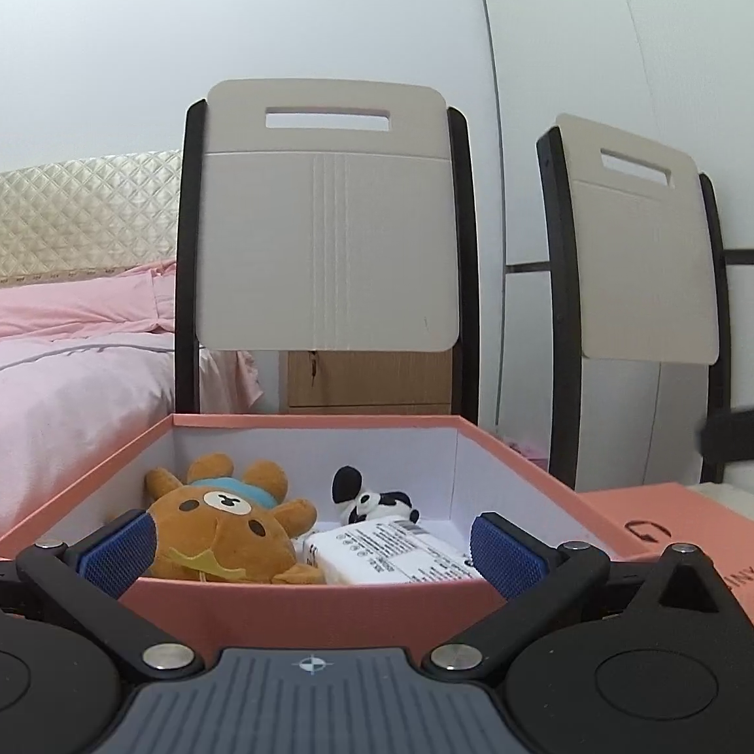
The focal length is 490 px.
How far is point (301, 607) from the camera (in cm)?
16.3
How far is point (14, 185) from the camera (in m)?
1.135
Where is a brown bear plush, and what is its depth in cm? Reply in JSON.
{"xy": [223, 527], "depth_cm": 29.9}
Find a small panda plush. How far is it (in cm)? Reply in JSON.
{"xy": [358, 503], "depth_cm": 41.5}
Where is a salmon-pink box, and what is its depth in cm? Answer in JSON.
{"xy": [456, 471], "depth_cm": 48.4}
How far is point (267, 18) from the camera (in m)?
1.197
